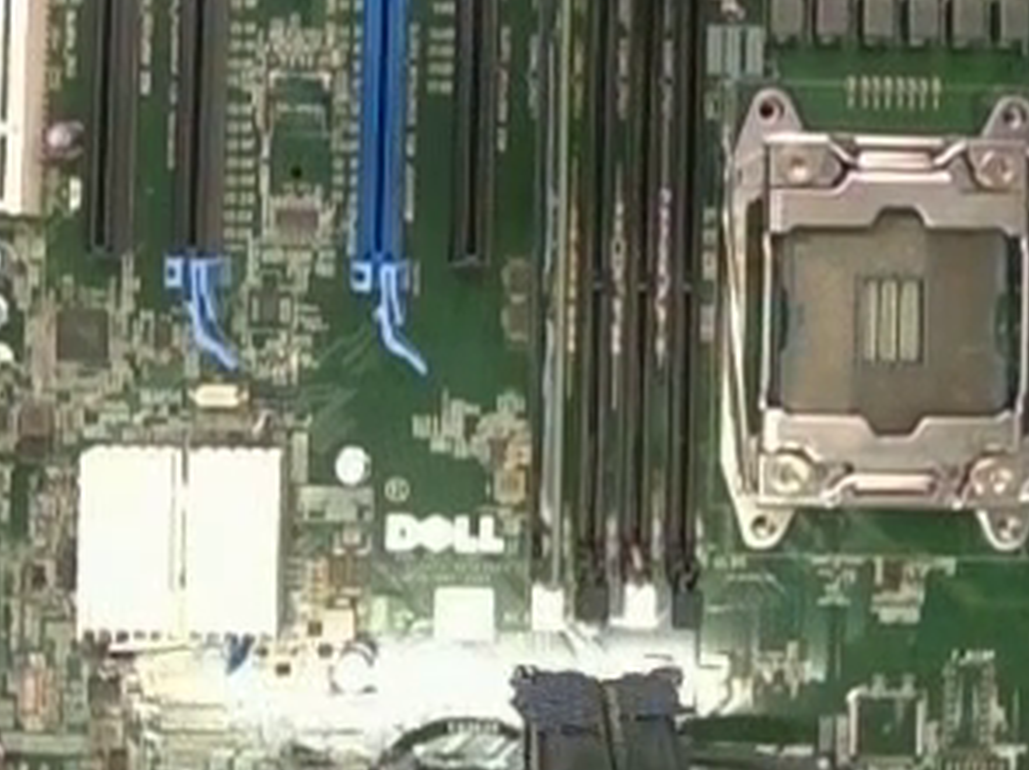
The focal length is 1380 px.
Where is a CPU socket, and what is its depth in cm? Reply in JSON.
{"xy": [894, 309], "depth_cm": 31.7}
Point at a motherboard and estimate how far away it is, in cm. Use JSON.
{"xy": [537, 162], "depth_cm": 31.8}
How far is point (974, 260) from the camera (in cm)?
31.7
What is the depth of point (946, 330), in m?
0.317
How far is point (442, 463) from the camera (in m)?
0.316
